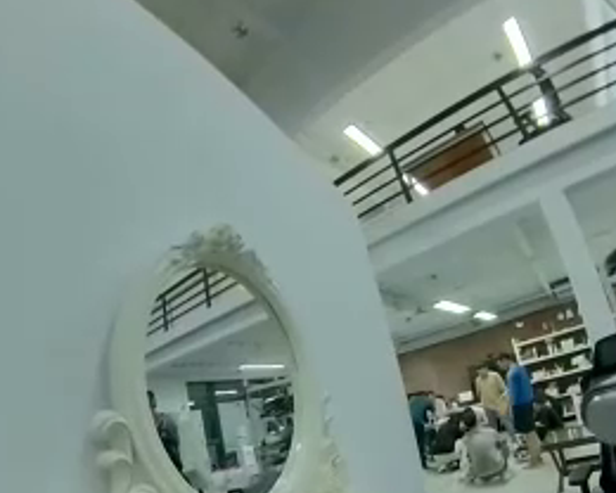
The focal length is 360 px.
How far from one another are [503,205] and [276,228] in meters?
2.361

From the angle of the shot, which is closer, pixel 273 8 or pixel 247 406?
pixel 247 406

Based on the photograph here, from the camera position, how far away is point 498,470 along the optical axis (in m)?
3.251

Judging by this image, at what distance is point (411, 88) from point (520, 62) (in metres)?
1.494

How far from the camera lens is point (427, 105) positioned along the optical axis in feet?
15.728

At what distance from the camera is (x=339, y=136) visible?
200.26 inches

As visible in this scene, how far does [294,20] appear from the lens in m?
3.950

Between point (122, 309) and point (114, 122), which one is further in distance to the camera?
point (114, 122)

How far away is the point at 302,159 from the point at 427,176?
216.3cm

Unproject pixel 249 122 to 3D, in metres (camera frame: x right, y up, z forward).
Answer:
(-0.207, 0.464, 1.332)

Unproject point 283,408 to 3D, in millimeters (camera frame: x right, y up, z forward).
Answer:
(-59, -404, 830)

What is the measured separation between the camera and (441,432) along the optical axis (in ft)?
13.743

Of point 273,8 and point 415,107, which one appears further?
point 415,107

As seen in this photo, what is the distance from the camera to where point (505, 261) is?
3812 millimetres

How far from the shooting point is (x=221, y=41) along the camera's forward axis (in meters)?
4.044

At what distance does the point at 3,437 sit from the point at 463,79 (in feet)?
17.725

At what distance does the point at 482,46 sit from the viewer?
13.581 feet

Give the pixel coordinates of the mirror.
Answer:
[223, 387]
